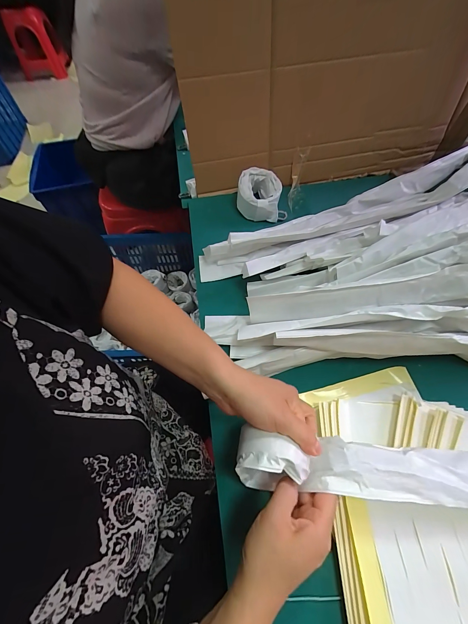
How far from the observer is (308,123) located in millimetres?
536

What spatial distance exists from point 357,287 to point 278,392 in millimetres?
185

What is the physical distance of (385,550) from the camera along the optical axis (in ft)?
0.897

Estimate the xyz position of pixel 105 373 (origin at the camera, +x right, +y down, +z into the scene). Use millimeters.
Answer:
(-110, 53, 226)

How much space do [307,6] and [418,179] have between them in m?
0.363

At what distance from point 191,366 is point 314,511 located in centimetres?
17.8

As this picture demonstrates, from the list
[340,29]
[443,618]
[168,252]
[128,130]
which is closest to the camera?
[443,618]

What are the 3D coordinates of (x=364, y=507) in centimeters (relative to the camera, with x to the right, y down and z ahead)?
(14.2, 21.3, 28.8)

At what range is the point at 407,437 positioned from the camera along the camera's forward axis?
13.20 inches

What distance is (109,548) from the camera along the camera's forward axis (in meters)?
0.177

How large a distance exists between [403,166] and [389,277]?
1.520 ft

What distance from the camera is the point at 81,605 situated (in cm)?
15.7

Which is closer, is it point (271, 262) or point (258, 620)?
point (258, 620)

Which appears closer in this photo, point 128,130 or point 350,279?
point 350,279

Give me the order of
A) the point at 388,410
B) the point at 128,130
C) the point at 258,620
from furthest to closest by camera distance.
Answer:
the point at 128,130, the point at 388,410, the point at 258,620

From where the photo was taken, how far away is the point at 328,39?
45.7cm

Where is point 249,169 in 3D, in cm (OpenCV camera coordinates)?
(3.3, -29.8, 55.0)

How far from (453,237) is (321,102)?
368 millimetres

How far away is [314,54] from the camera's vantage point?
47.3 centimetres

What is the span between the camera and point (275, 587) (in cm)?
21.0

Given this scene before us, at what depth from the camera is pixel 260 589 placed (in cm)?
21.1

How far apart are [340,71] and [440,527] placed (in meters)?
0.705

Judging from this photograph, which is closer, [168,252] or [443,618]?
[443,618]
